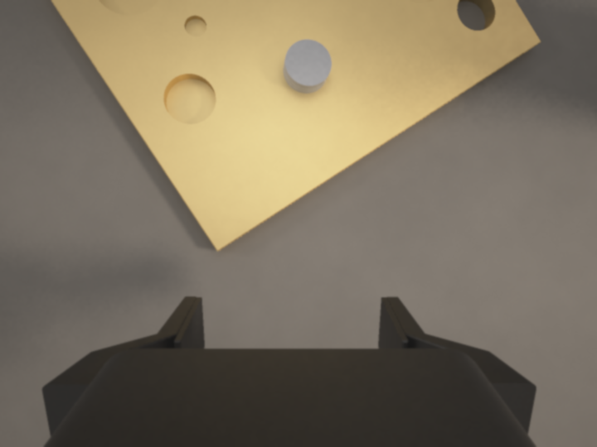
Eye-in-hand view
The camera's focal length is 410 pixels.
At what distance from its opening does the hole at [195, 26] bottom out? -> 0.3 cm
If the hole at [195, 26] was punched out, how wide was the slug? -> 1.1 cm
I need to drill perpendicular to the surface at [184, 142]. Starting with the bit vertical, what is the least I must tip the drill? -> 0 degrees
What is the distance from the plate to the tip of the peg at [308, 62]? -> 1.1 cm
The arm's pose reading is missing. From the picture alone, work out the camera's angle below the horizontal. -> 83 degrees
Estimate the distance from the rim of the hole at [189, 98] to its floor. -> 0.7 cm
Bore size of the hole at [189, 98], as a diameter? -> 2.6 cm
